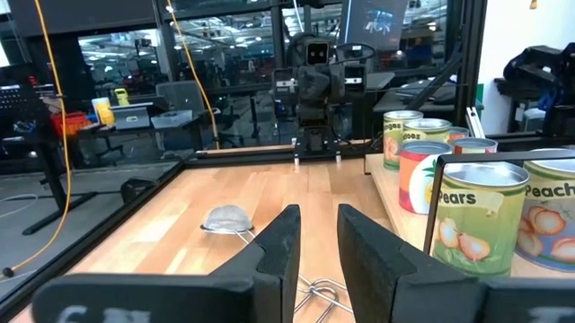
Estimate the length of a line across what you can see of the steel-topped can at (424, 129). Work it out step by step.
Real size ≈ 6.2 cm
Edges: (404, 129), (448, 130)
Apparent size = √((448 − 404)² + (130 − 129)²) = 44 px
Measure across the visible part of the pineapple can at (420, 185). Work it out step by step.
Real size ≈ 10.2 cm
Edges: (416, 213), (427, 141)
Apparent size = √((427 − 416)² + (213 − 141)²) = 73 px
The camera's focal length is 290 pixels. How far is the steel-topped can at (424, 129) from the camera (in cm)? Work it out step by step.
Depth = focal length × real size / apparent size = 290 × 6.2 / 44 = 40.9 cm
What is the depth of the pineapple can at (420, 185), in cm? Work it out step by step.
Depth = focal length × real size / apparent size = 290 × 10.2 / 73 = 40.5 cm
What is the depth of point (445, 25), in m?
3.219
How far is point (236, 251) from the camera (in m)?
0.417
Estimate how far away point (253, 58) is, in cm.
350.5
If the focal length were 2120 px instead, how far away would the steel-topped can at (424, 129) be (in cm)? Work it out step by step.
Depth = focal length × real size / apparent size = 2120 × 6.2 / 44 = 298.7 cm
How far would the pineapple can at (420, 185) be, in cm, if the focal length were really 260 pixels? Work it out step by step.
Depth = focal length × real size / apparent size = 260 × 10.2 / 73 = 36.3 cm
